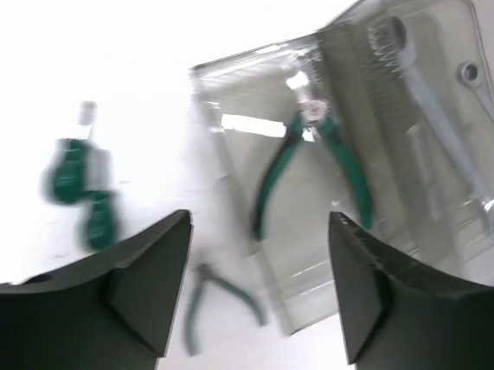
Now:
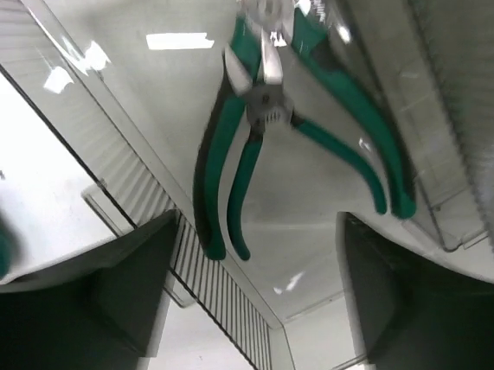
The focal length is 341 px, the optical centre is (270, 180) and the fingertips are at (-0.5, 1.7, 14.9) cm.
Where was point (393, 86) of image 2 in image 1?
[364, 168]
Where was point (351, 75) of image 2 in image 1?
[348, 152]
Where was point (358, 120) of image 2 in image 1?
[348, 176]
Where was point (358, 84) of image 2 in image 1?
[351, 157]
